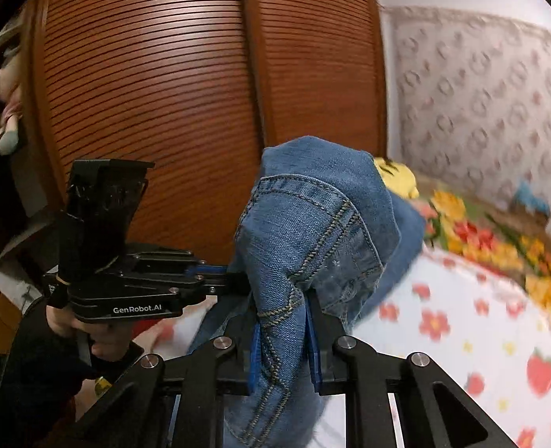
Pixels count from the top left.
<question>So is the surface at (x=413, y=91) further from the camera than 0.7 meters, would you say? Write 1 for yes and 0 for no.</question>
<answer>1</answer>
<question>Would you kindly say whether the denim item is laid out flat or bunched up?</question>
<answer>Bunched up</answer>
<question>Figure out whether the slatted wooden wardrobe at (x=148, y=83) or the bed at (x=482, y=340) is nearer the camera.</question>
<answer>The bed</answer>
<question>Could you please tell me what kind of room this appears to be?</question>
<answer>It appears to be a bedroom.</answer>
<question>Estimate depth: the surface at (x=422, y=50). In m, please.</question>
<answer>Approximately 1.320 meters</answer>
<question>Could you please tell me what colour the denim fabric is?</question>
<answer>The denim fabric is blue.</answer>
